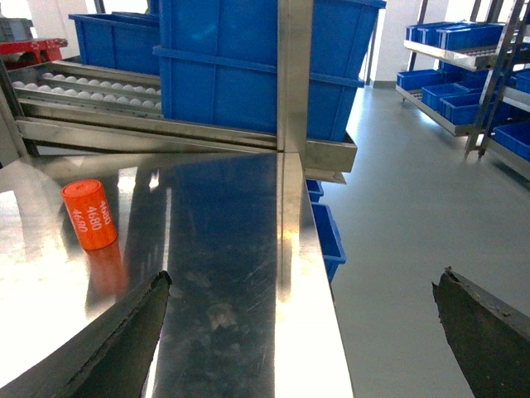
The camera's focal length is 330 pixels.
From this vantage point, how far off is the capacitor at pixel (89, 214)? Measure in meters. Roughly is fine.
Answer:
That's 0.42 meters.
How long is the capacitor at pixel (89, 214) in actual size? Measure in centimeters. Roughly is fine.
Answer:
It's about 9 centimeters long.
